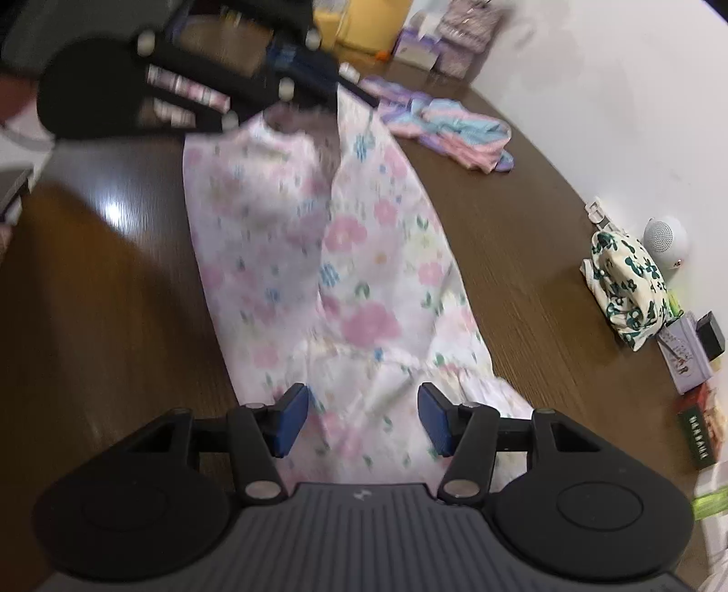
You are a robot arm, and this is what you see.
The camera sees the brown wooden table near (105, 328) at a depth of 6.4 inches.
When the yellow jug near (364, 22) and the pastel striped garment near (455, 130) are compared by camera distance, the farther is the yellow jug.
Of the point at (308, 69) and the point at (610, 186), the more remote from the camera is the point at (610, 186).
Measured from the camera, the point at (96, 363) is 5.9 inches away.
Straight-line distance, the pastel striped garment near (455, 130) to the brown wooden table near (105, 328): 17.4 inches.
